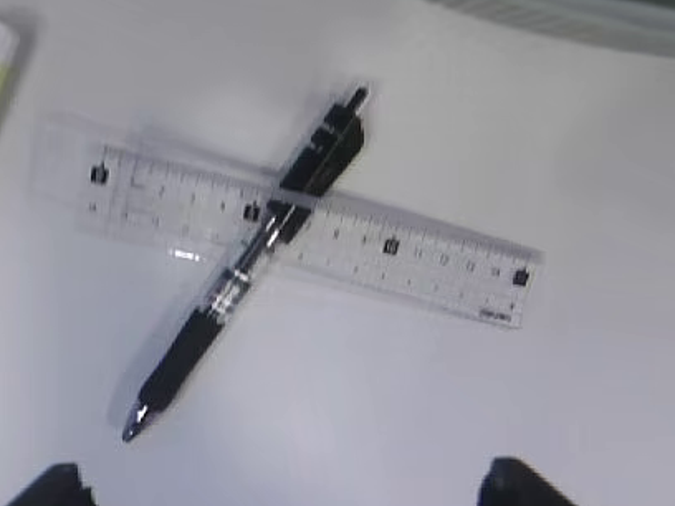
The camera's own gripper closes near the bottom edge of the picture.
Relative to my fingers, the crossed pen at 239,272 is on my left.
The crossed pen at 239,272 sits 274 mm from the camera.
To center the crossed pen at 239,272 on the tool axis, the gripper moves 11 mm to the left and 27 mm down.
